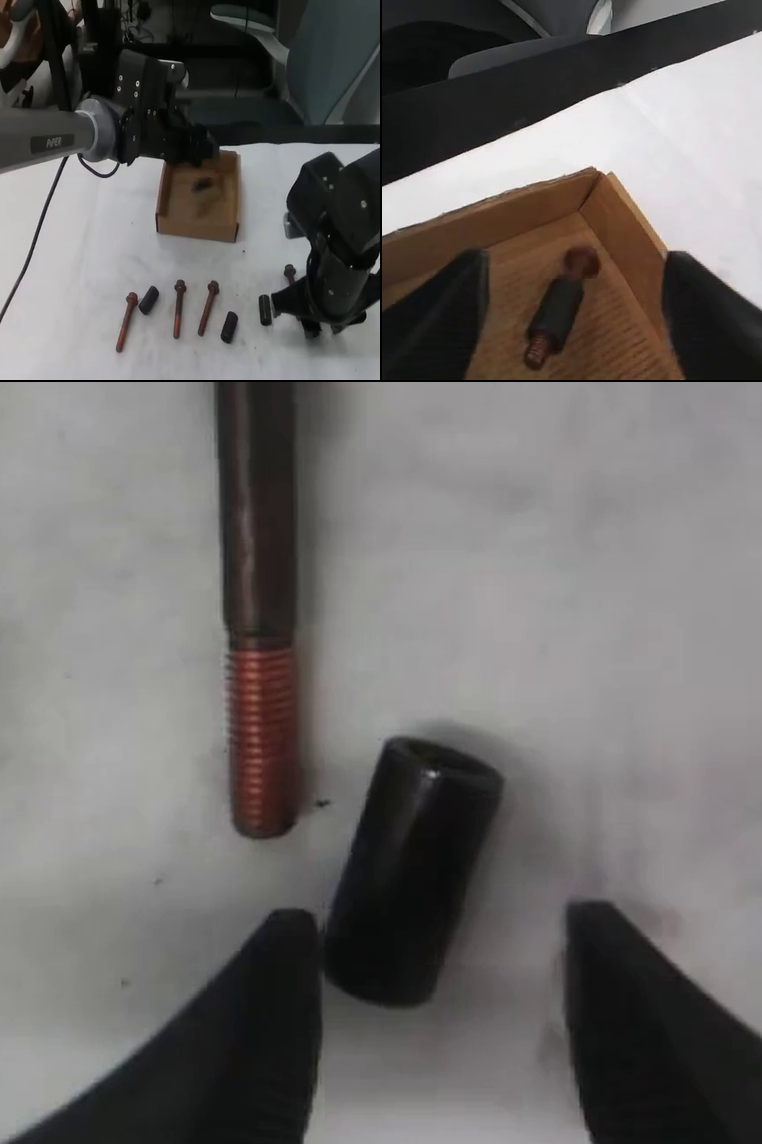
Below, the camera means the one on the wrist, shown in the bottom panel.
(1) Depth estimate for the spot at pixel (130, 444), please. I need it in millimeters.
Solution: 113 mm
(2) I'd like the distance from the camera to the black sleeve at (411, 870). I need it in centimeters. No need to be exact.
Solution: 12 cm
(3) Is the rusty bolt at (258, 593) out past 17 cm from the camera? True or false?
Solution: false
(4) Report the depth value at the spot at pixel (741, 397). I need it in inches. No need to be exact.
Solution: 5 in
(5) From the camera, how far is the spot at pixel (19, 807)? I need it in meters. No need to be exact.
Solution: 0.12 m
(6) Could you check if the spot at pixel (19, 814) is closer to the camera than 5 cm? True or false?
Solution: false
